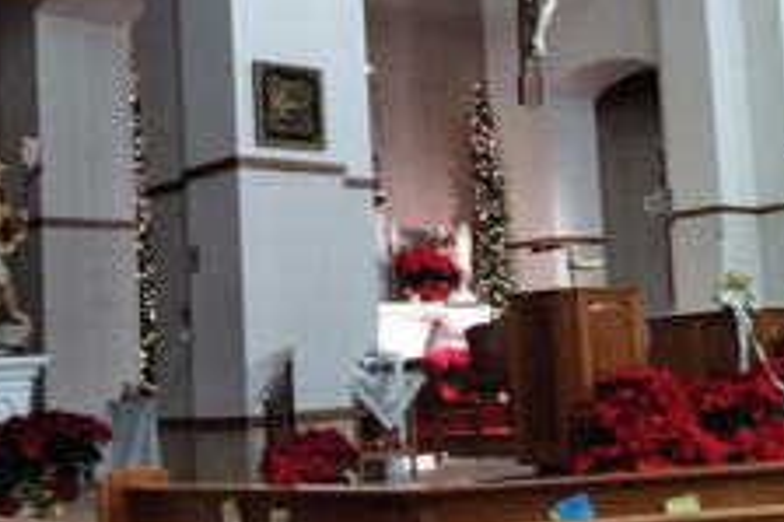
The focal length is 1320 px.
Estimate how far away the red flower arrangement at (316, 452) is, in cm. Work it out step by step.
Opposite edges: (262, 458), (360, 455)
Physical size ≈ 37.3 cm
Apparent size = √((360 - 262)² + (458 - 455)²) = 98 px
Depth = focal length × physical size / apparent size = 1320 × 37.3 / 98 = 502.4 cm
